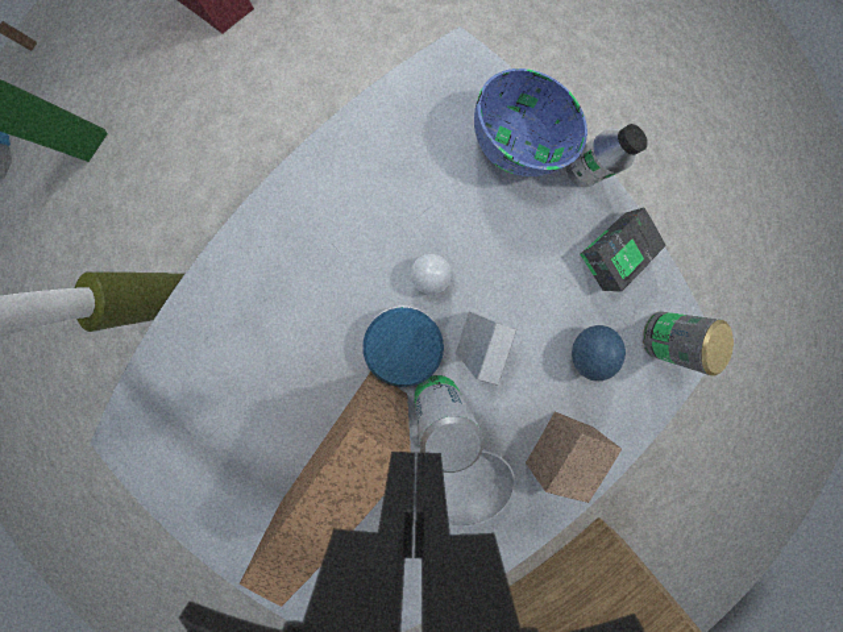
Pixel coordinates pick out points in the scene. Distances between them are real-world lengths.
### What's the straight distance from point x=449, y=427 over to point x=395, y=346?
118 mm

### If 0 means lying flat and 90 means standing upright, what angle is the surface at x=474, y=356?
90 degrees

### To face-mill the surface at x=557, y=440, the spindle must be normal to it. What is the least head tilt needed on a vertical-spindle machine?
90 degrees

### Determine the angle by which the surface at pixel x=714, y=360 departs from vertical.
89 degrees

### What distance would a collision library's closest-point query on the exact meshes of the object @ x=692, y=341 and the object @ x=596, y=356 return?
62 mm

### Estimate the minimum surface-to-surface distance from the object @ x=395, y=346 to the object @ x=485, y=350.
19 mm

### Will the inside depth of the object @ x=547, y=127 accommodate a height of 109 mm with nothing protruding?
No

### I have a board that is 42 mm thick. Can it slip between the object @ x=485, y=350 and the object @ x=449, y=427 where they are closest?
No

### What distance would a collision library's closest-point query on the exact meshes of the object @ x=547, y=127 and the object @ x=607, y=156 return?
7 mm

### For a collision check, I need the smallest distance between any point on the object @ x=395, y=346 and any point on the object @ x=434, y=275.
18 mm

